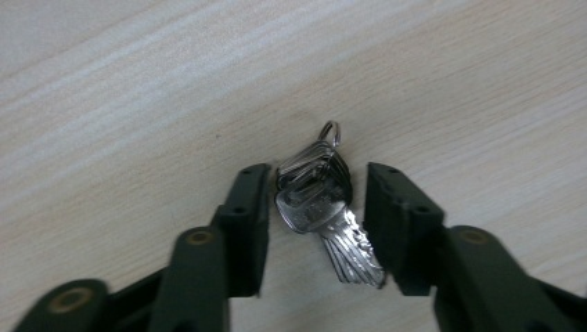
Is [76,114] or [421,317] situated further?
[421,317]

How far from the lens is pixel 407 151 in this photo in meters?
0.117

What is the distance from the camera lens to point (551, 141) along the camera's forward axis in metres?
0.122

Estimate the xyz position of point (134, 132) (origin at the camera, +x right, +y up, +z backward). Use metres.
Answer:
(-0.058, 0.012, -0.109)

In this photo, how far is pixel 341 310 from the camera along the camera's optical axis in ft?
0.417

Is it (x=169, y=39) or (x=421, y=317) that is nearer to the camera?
(x=169, y=39)

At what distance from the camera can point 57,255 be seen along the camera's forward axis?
0.114m

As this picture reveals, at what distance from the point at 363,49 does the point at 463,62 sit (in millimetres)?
39

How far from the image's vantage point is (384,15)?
0.356 feet

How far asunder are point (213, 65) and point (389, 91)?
6.5cm

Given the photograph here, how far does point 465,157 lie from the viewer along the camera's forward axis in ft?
0.394

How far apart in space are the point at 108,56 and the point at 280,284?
0.107 meters

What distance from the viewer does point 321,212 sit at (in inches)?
3.82

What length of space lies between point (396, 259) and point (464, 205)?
6.5 cm

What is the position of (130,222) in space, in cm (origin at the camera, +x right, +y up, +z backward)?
(-6.2, -2.1, -11.4)

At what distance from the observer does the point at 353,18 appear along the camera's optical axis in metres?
0.108

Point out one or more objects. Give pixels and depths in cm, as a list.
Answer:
- keys [323,219]: 9.8 cm
